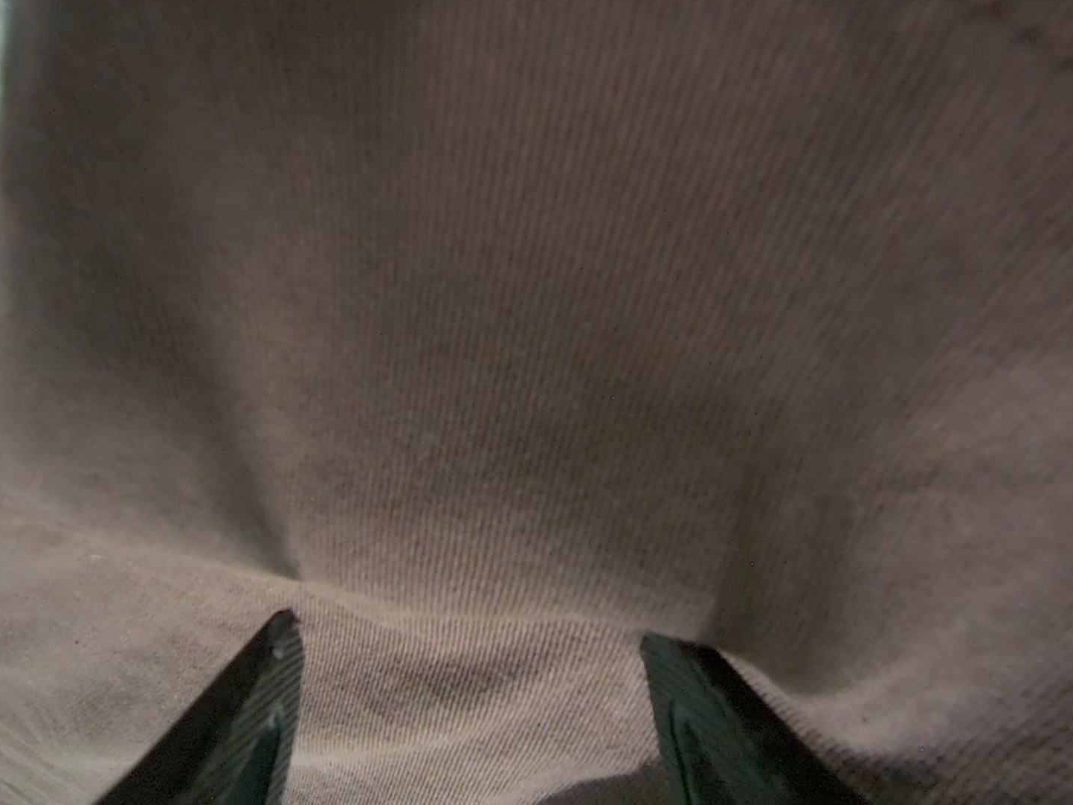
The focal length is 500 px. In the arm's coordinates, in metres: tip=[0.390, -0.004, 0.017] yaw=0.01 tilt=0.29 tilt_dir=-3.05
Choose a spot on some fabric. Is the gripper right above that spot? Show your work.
Fabric: at (511, 259)
Spot straight below the gripper: (477, 601)
Gap right in the image ≈ 0.003 m
Gap up in the image ≈ 0.065 m
Image right, in the arm's axes = (cos(yaw), sin(yaw)) = (cos(0.01), sin(0.01)) = (1.000, 0.010)
Image up, in the arm's axes = (-sin(yaw), cos(yaw)) = (-0.010, 1.000)
Move = gap right × image right + gap up × image up = 0.003 × (1.000, 0.010) + 0.065 × (-0.010, 1.000) = (0.002, 0.065) m
Target = tip + move = (0.390, -0.004) + (0.002, 0.065) = (0.392, 0.061) m
Length of the move = √(0.002² + 0.065²) = 0.065 m
Lined up (within 0.02 m)? 0.065 ≥ 0.02, so no
